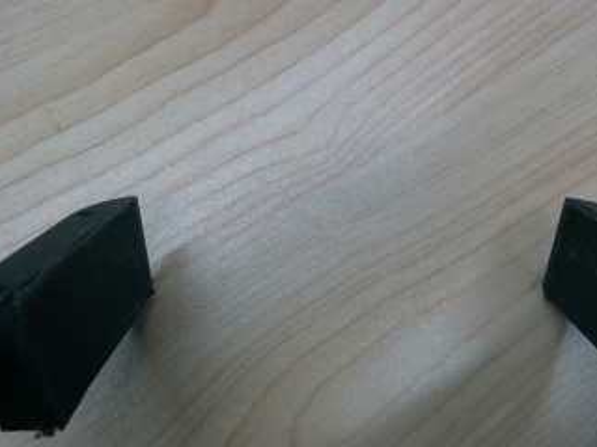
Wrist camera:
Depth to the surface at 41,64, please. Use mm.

~125 mm

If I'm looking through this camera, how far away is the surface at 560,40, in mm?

~121 mm

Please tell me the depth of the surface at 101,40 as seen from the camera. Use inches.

~5.0 in

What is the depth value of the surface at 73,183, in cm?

~11.0 cm

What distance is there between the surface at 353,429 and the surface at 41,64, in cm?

~13.4 cm

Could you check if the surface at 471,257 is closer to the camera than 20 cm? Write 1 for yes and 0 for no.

1

